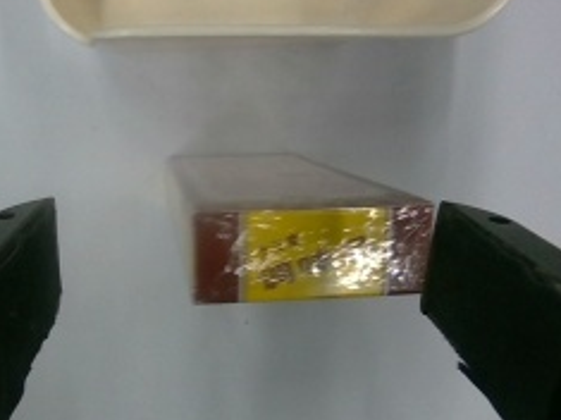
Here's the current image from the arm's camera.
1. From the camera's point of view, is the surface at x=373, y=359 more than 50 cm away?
No.
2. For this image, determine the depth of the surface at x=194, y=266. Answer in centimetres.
12.2 cm.
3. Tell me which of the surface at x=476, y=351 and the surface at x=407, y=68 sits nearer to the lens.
The surface at x=476, y=351.
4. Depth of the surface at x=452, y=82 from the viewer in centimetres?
26.1 cm.
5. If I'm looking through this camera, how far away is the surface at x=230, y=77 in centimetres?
23.3 cm.
